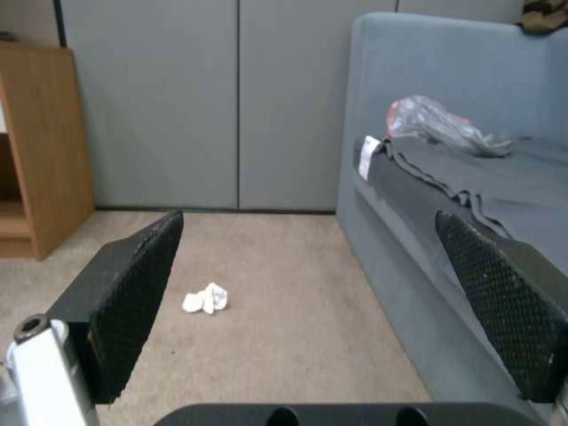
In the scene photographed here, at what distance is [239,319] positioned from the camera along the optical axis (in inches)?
29.67

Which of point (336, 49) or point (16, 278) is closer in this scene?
point (16, 278)

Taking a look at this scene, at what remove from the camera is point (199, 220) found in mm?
1181

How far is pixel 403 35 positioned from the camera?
99.7 centimetres

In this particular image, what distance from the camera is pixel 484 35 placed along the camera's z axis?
101.6cm

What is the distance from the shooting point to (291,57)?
115.2cm

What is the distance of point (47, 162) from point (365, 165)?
99.1cm

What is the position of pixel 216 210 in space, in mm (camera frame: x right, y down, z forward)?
(-308, -3, 1306)

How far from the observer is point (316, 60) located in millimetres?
1165

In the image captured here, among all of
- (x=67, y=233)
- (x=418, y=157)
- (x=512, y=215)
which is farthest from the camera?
(x=67, y=233)

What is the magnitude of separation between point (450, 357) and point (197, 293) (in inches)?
23.88

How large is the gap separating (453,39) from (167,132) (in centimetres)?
111.5

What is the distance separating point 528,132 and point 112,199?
168.8cm

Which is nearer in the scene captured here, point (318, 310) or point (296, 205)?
point (318, 310)

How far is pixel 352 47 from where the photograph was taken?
109.4 cm

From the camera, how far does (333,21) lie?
112.6 cm

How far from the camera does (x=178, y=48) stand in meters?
1.10

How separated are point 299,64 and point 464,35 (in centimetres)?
59.8

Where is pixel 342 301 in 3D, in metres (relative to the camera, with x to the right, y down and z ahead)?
(0.171, 0.200, 0.852)

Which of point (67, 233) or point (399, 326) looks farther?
point (67, 233)

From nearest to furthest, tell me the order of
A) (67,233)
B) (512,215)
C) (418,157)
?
(512,215), (418,157), (67,233)

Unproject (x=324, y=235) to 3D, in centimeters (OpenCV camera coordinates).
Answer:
(16.2, 7.5, 118.3)

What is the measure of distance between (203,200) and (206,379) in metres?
0.79
